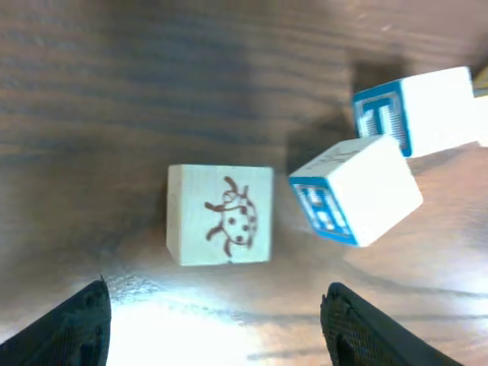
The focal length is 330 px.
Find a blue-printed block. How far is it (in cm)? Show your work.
Position in the image: (416, 108)
Edges: (408, 78), (423, 154)
Size in the image = √((423 - 408)² + (154 - 78)²) = 77 px
Real size ≈ 2.9 cm
Distance from the camera = focal length · real size / size in the image = 330 · 2.9 / 77 = 12.4 cm
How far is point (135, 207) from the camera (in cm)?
12.3
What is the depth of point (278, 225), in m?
0.140
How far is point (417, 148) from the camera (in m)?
0.123
